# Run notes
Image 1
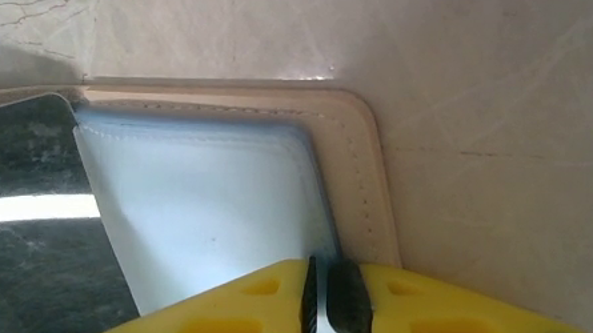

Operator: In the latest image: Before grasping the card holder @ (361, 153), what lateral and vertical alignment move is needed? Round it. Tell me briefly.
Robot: Just 0 cm right and 3 cm up.
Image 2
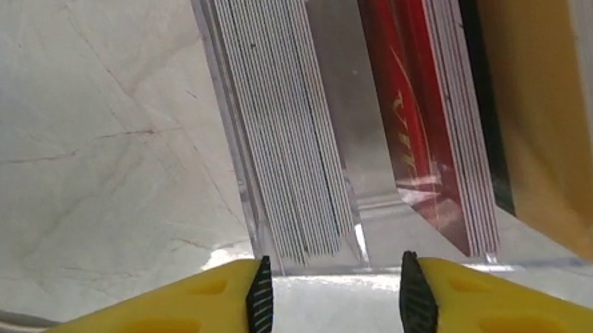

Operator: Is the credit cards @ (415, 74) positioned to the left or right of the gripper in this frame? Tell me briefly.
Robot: Right!
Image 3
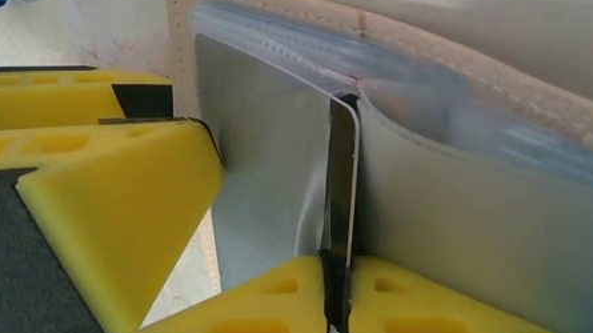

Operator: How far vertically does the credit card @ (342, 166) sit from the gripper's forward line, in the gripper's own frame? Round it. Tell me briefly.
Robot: 2 cm up in the wrist view.
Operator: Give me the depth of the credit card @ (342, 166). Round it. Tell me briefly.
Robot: I'd say 9 cm.
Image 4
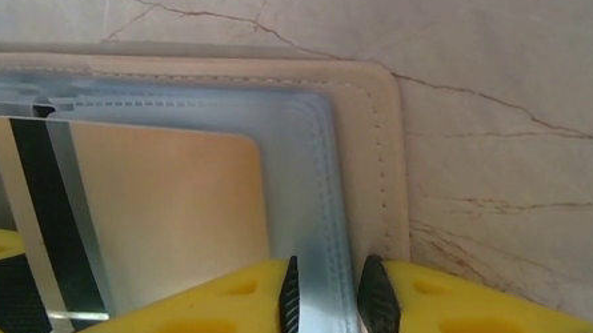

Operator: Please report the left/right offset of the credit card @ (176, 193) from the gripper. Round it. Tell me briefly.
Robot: About 3 cm left.
